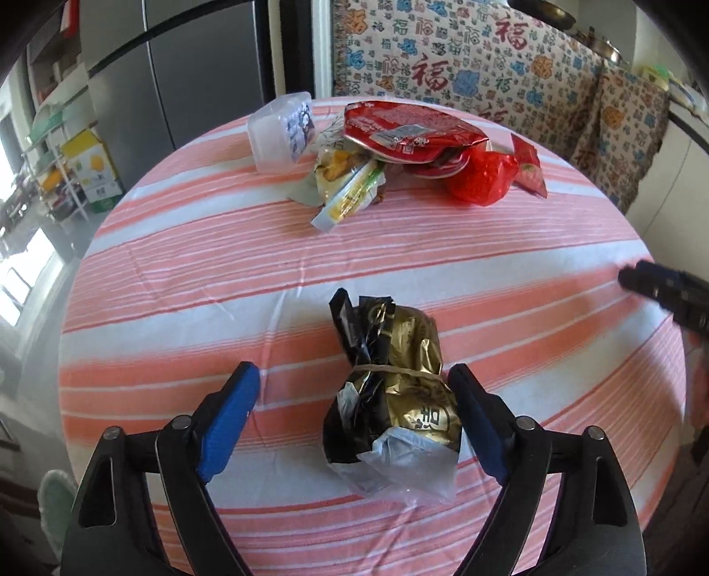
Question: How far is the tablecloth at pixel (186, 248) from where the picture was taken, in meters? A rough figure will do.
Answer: about 0.15 m

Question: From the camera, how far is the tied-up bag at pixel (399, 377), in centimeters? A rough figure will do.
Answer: about 8 cm

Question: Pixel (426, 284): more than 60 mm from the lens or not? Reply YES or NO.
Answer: YES

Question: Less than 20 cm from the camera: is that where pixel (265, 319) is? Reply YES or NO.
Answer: YES

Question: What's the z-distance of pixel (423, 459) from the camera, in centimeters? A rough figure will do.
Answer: about 7 cm

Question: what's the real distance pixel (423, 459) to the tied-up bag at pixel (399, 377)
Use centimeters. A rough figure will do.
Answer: about 3 cm

